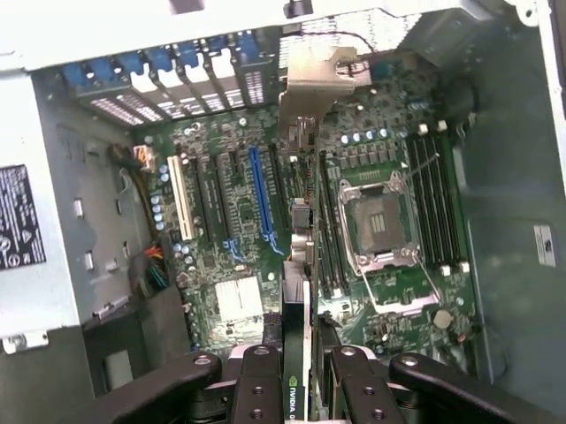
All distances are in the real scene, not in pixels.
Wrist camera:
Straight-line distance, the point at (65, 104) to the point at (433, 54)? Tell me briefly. approx 30.2 cm
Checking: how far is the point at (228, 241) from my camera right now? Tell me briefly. Roughly 35.9 cm.
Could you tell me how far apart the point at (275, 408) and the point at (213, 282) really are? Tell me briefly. My estimate is 30.1 cm.
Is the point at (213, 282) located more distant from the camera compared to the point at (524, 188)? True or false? true
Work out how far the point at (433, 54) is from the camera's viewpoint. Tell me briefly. Its depth is about 30.4 cm.
